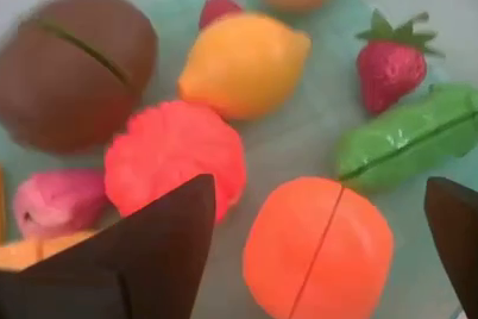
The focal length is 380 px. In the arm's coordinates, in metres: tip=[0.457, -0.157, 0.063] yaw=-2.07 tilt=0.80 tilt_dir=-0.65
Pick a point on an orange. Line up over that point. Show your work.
Orange: at (316, 258)
Going straight down, the gripper lands at: (310, 209)
Gap right in the image ≈ 0.001 m
Gap up in the image ≈ -0.015 m
Image right, in the arm's axes = (cos(yaw), sin(yaw)) = (cos(-2.07), sin(-2.07)) = (-0.479, -0.878)
Image up, in the arm's axes = (-sin(yaw), cos(yaw)) = (0.878, -0.479)
Move = gap right × image right + gap up × image up = 0.001 × (-0.479, -0.878) + (-0.015) × (0.878, -0.479) = (-0.014, 0.006) m
Target = tip + move = (0.457, -0.157) + (-0.014, 0.006) = (0.443, -0.151) m
Length of the move = √((-0.014)² + 0.006²) = 0.015 m
Lined up before the move (within 0.02 m)? 0.015 < 0.02, so yes
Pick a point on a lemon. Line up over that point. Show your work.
Lemon: at (249, 54)
Going straight down, the gripper lands at: (310, 209)
Gap right in the image ≈ -0.021 m
Gap up in the image ≈ 0.061 m
Image right, in the arm's axes = (cos(yaw), sin(yaw)) = (cos(-2.07), sin(-2.07)) = (-0.479, -0.878)
Image up, in the arm's axes = (-sin(yaw), cos(yaw)) = (0.878, -0.479)
Move = gap right × image right + gap up × image up = -0.021 × (-0.479, -0.878) + 0.061 × (0.878, -0.479) = (0.064, -0.011) m
Target = tip + move = (0.457, -0.157) + (0.064, -0.011) = (0.521, -0.168) m
Length of the move = √(0.064² + (-0.011)²) = 0.065 m
Lined up before the move (within 0.02 m)? 0.065 ≥ 0.02, so no
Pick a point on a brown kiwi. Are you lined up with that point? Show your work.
Brown kiwi: at (68, 74)
Going straight down, the gripper lands at: (310, 209)
Gap right in the image ≈ -0.082 m
Gap up in the image ≈ 0.041 m
Image right, in the arm's axes = (cos(yaw), sin(yaw)) = (cos(-2.07), sin(-2.07)) = (-0.479, -0.878)
Image up, in the arm's axes = (-sin(yaw), cos(yaw)) = (0.878, -0.479)
Move = gap right × image right + gap up × image up = -0.082 × (-0.479, -0.878) + 0.041 × (0.878, -0.479) = (0.075, 0.052) m
Target = tip + move = (0.457, -0.157) + (0.075, 0.052) = (0.532, -0.105) m
Length of the move = √(0.075² + 0.052²) = 0.091 m
Lined up (within 0.02 m)? 0.091 ≥ 0.02, so no
